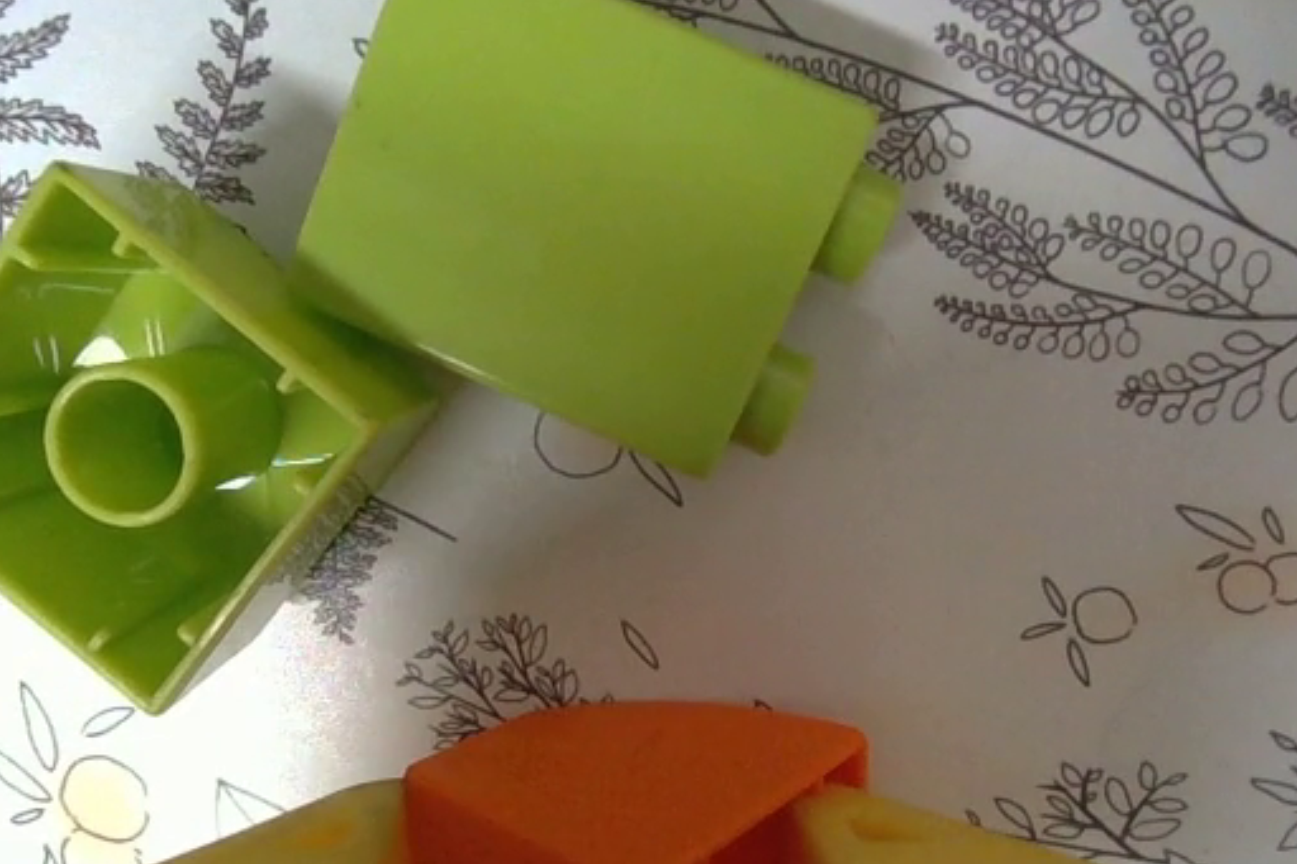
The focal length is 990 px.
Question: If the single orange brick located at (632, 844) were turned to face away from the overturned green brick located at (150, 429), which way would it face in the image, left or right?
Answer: right

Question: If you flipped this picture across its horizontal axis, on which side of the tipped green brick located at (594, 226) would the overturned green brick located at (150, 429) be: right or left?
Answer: left

